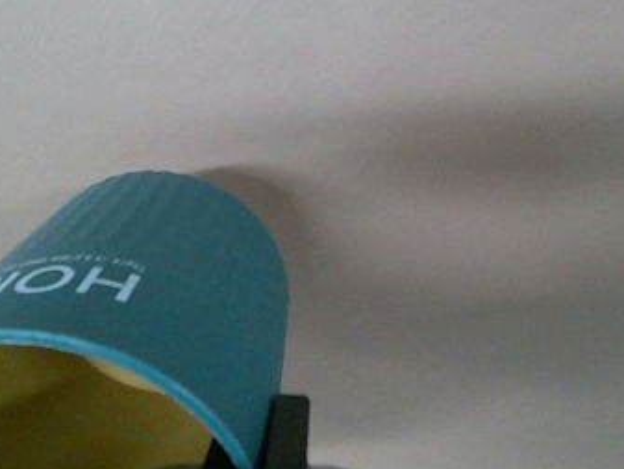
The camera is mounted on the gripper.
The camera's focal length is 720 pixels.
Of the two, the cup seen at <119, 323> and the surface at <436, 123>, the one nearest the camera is the cup seen at <119, 323>.
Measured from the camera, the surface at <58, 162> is 9.9 inches away.
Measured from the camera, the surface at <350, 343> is 10.3 inches away.
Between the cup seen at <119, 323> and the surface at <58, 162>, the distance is 5.8 inches.
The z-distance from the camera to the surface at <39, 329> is 4.7 inches.
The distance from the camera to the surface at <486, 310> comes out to 9.9 inches.
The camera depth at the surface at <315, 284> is 10.0 inches.
